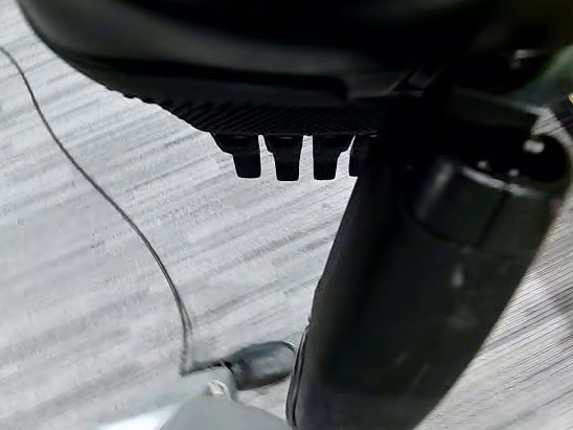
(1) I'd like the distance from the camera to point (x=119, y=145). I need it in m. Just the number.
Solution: 0.688
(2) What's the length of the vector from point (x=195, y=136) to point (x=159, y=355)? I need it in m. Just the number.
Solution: 0.425
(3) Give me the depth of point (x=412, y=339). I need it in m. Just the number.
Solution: 0.058
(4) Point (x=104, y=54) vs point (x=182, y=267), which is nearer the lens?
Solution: point (x=104, y=54)
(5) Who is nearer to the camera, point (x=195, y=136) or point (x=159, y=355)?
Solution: point (x=159, y=355)
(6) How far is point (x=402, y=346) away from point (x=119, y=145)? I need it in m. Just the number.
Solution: 0.745
